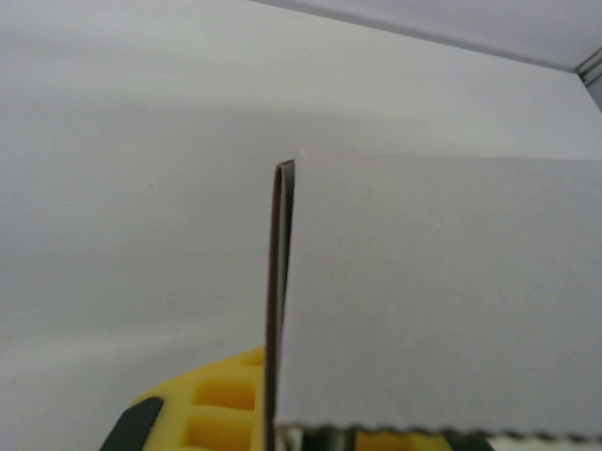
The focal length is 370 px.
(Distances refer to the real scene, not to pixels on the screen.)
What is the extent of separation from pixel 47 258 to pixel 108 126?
103 mm

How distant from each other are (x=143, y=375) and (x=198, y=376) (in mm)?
157

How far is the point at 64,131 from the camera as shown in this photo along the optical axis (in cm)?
24.8

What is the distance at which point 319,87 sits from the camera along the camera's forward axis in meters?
0.355

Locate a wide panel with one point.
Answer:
(441,292)

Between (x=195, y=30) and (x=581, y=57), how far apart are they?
62.4cm

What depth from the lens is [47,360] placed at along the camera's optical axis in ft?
0.625

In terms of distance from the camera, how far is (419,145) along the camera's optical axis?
0.370m

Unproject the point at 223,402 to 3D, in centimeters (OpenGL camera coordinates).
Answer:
(-1.4, -3.4, -7.0)

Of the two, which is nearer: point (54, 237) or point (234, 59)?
point (54, 237)

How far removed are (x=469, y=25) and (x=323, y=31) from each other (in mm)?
239

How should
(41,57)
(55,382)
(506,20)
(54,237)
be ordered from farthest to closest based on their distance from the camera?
(506,20) → (41,57) → (54,237) → (55,382)

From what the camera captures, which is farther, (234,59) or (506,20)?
(506,20)

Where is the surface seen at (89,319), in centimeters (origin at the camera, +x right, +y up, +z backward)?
(-11.7, -5.3, -20.5)

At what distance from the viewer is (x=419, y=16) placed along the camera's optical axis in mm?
470

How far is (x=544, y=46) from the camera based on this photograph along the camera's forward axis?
1.829 feet

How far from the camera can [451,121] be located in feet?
1.336

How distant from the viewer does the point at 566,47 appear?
0.569 meters
